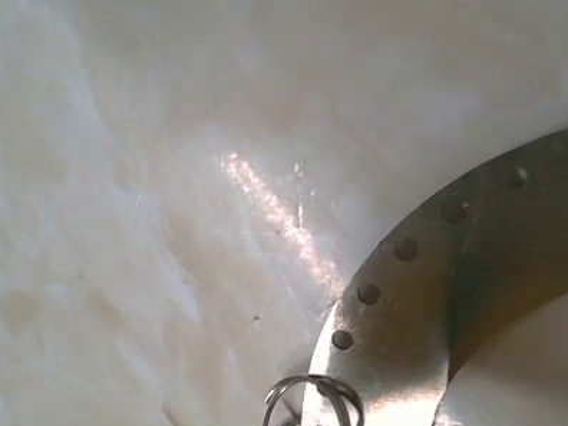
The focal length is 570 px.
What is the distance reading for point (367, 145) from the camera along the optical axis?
0.108 metres

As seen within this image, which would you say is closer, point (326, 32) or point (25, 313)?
point (326, 32)

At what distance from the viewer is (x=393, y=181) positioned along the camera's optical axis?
0.352 ft

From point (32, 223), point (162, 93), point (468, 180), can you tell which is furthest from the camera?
point (32, 223)

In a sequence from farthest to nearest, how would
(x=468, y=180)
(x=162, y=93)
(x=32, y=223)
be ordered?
(x=32, y=223)
(x=162, y=93)
(x=468, y=180)

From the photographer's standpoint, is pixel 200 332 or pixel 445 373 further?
pixel 200 332

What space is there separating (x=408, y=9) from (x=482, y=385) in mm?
72

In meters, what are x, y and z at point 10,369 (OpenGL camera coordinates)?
(-0.075, -0.043, -0.160)

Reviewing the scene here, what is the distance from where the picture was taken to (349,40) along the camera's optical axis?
0.351 ft

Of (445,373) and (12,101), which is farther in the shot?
(12,101)

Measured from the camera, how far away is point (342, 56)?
0.108 m

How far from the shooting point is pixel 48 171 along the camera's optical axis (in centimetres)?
14.2

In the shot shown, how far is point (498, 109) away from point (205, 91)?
0.058 meters

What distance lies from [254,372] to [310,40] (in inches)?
2.83

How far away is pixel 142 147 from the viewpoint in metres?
0.129

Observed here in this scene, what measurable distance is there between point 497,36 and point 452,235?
0.117 ft

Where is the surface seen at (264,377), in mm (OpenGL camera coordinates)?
(-4, -38, -127)

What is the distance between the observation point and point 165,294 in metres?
0.134

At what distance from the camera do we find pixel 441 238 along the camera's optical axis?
10.5cm

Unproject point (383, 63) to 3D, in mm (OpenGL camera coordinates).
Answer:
(18, 27, -105)

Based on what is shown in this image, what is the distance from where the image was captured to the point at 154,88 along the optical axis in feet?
0.412

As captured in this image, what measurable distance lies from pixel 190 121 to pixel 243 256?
0.100 feet
